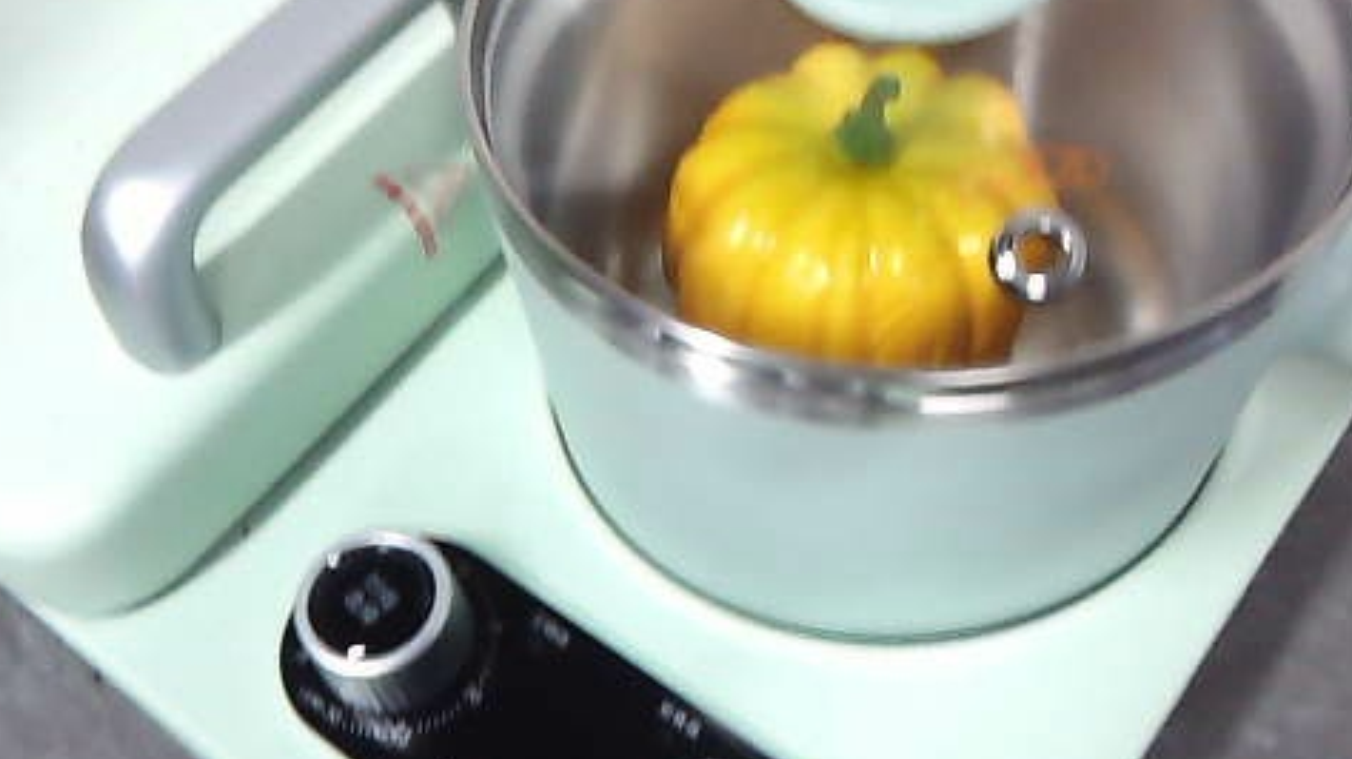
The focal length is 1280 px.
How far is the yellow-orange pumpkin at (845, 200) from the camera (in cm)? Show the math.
Actual size ≈ 6.6 cm
Endpoints: (693, 142), (989, 256)
Apparent size = √((989 - 693)² + (256 - 142)²) = 317 px
Distance = focal length · actual size / apparent size = 1280 · 6.6 / 317 = 26.6 cm
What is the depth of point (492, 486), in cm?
29.6
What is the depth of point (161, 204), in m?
0.256
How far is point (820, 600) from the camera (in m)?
0.255
